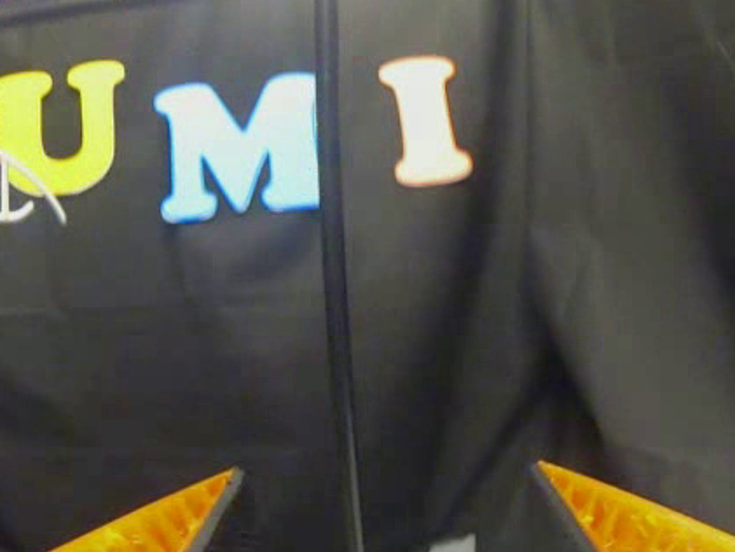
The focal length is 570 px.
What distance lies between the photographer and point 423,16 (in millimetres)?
1124

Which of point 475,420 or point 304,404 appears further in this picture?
point 475,420

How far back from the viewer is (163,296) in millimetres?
1107

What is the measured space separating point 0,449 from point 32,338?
0.333 meters

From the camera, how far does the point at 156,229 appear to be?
3.601 feet

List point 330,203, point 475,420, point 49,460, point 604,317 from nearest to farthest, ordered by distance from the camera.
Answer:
point 330,203
point 604,317
point 49,460
point 475,420

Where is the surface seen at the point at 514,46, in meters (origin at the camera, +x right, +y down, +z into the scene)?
(0.337, -0.592, 1.150)

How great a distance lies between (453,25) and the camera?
1133 mm

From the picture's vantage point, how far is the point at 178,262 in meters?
1.109

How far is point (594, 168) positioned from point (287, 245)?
638 mm

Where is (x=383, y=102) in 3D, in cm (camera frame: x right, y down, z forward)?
(3.2, -41.7, 113.4)

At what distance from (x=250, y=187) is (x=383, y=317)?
414mm

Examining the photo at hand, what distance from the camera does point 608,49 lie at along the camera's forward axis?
0.926m

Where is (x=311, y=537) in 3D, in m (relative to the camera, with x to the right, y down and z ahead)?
(-0.135, 0.707, 1.198)

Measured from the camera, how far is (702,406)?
69.8 centimetres

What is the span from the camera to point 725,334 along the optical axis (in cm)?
69.1

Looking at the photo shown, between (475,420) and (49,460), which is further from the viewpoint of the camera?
(475,420)

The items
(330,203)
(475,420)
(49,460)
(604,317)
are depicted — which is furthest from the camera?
(475,420)

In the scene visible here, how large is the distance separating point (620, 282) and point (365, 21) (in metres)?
0.815

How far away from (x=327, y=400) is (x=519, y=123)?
0.810 metres

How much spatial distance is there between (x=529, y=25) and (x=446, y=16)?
19.8 cm

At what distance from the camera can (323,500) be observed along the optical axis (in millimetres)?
1199

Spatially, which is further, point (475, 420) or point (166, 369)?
point (475, 420)
